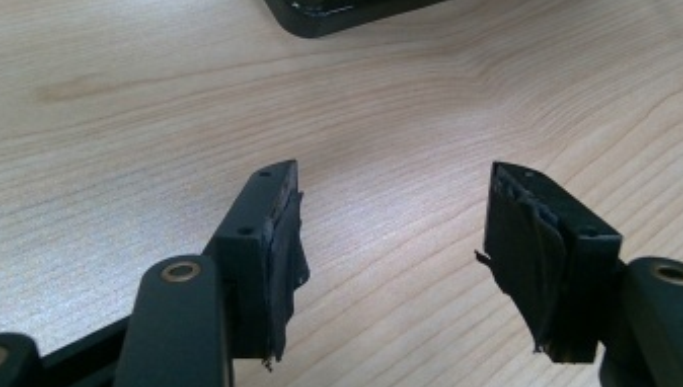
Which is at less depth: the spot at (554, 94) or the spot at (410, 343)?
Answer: the spot at (410, 343)
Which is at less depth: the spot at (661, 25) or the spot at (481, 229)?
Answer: the spot at (481, 229)
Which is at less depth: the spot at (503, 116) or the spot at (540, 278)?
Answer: the spot at (540, 278)
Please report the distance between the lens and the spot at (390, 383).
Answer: about 14.1 cm
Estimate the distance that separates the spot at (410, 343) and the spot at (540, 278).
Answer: about 7.5 cm
